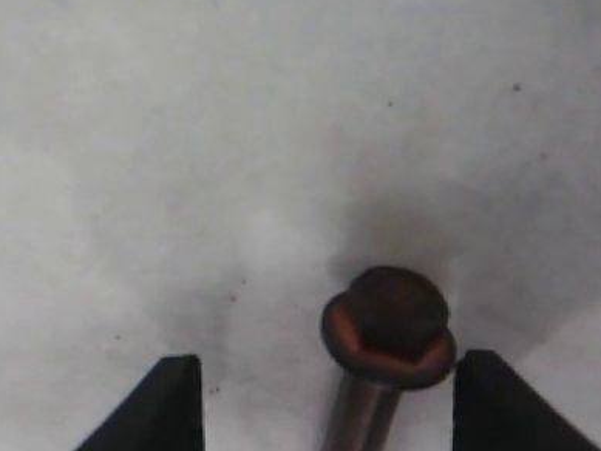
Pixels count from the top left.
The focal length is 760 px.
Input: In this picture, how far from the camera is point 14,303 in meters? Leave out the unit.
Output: 0.127
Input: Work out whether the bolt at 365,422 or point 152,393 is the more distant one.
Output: bolt at 365,422
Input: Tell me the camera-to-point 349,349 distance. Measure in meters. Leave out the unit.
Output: 0.116
